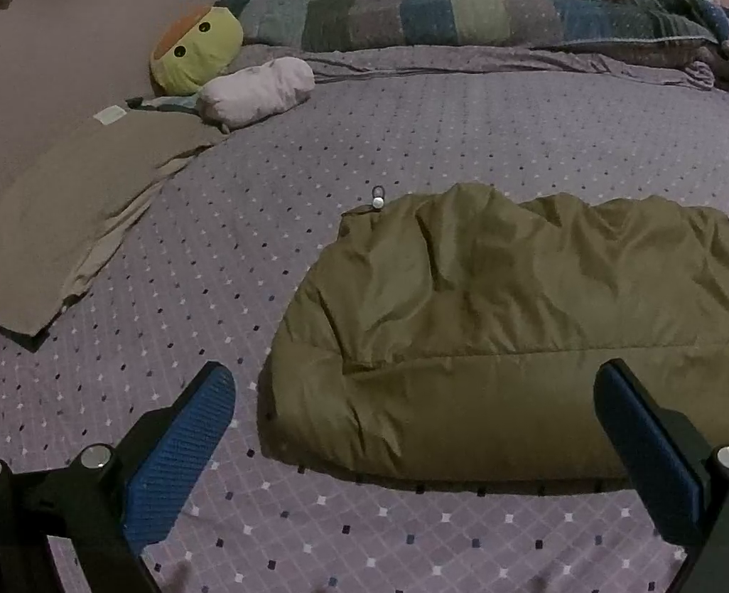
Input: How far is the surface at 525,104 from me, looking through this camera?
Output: approx. 88.5 cm
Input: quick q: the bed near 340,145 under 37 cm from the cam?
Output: no
